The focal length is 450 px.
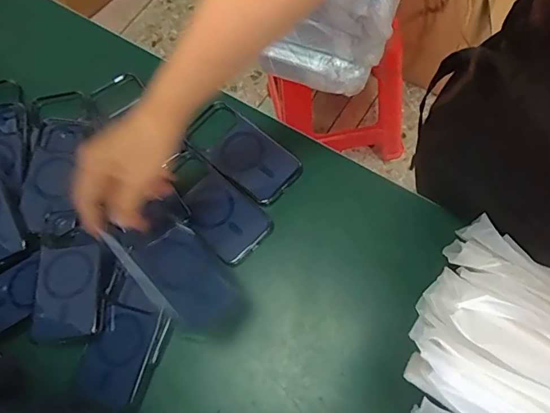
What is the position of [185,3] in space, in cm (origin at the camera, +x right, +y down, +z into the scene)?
(-32.7, -76.1, 177.3)

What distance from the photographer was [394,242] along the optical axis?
0.518m

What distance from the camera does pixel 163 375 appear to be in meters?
0.498

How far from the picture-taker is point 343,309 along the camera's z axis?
497mm

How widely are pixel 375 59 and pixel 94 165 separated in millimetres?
603

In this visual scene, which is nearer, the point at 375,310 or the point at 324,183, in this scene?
the point at 375,310

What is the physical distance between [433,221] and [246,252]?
0.730ft

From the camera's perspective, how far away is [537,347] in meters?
0.379

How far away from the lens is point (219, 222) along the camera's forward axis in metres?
0.546

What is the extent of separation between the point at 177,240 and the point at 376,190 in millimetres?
242

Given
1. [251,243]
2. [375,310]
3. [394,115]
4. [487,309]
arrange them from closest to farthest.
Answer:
[487,309] → [375,310] → [251,243] → [394,115]

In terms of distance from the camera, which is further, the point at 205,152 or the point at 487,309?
the point at 205,152

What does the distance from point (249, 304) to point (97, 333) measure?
161mm

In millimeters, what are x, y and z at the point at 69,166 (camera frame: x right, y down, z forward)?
(-251, -49, 598)

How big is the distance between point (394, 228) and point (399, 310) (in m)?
0.098

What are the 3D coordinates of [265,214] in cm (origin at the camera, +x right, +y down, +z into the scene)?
(-1.0, 1.0, 54.8)

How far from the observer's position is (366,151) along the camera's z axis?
1.395 metres

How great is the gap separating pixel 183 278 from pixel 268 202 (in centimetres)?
13.1

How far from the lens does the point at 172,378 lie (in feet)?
1.633

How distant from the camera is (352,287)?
0.505 m

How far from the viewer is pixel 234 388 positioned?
49.5cm

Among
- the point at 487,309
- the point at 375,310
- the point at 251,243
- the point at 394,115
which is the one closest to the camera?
the point at 487,309
